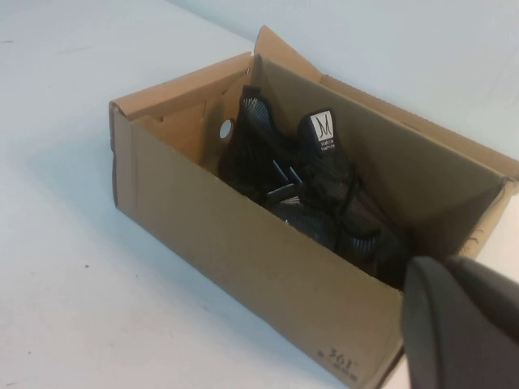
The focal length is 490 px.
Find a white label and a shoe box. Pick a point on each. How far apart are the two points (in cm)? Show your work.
White label: at (321, 121), depth ≈ 49.6 cm
Shoe box: at (446, 186), depth ≈ 50.0 cm
Offset across the image ≈ 14.4 cm
Depth offset = 50.0 - 49.6 = 0.4 cm
Distance = √(offset across the image² + depth offset²) = √(14.4² + 0.4²) = 14.4 cm
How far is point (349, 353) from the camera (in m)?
0.38
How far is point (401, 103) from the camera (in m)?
0.81
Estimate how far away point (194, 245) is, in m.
0.47
